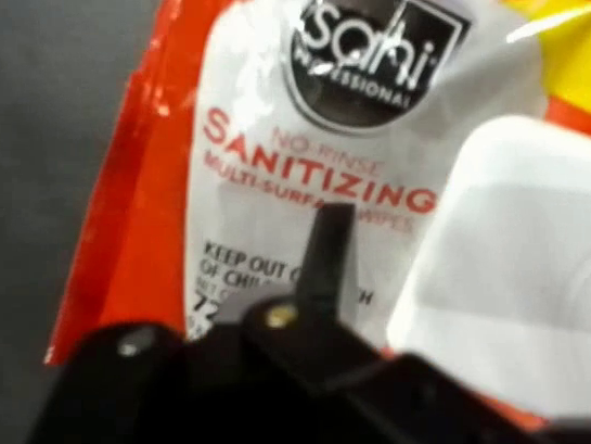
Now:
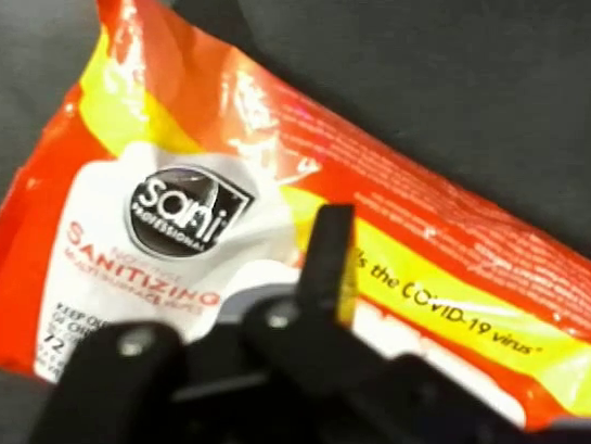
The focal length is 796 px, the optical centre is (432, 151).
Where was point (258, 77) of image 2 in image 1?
out of view
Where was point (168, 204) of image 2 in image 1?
[347, 42]
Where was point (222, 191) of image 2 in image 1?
[421, 14]
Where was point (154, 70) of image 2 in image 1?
out of view
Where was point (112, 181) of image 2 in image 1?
[259, 27]
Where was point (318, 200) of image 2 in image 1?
[569, 4]
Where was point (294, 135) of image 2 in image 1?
out of view
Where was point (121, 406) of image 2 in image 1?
on the gripper
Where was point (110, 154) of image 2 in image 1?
out of view
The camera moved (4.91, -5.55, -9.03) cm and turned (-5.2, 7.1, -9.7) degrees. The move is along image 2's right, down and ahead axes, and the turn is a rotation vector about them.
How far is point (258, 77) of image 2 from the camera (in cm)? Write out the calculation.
Match in image 1: out of view, so can't triangulate
Estimated depth ≈ 26.8 cm
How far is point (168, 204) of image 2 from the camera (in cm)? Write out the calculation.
Match in image 1: (347, 42)
Lens distortion: small
Corrected for the turn = (347, 42) rotated by (5.2, -7.1, 9.7) degrees = (270, -57)
Shift in y = -57 − 204 = -261 px
Pixels from centre = -57 − 151 = -208 px
Depth = (focal length × move down − pixels from centre × move ahead) / shift = (796 × (-5.55) − (-208) × (-9.03)) / (-261) = (-4417.8 − 1878.24) / (-261) = -6296.04 / (-261) = 24.1 cm
